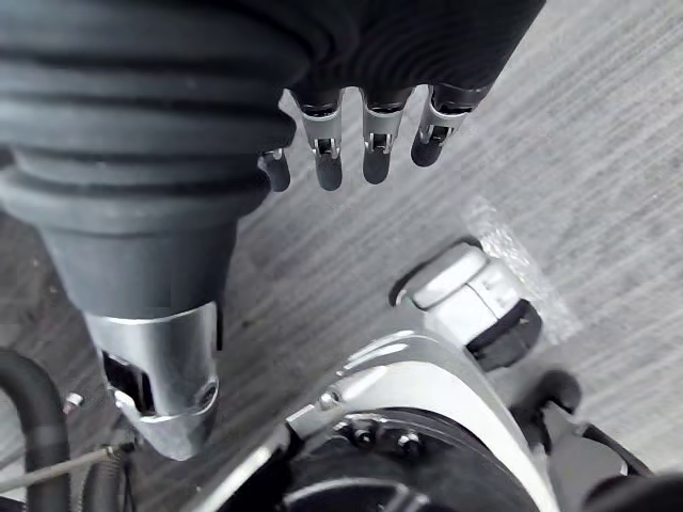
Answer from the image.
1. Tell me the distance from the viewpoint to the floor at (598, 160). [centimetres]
Seen from the camera, the floor at (598, 160) lies at a depth of 52.4cm.
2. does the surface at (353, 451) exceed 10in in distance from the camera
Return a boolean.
false
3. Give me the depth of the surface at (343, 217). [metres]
The distance between the lens and the surface at (343, 217) is 0.650m.
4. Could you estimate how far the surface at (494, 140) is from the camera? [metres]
The camera is separated from the surface at (494, 140) by 0.567m.
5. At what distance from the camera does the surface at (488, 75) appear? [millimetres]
Relative to the camera, the surface at (488, 75) sits at a depth of 78mm.
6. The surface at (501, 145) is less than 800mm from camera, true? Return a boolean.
true
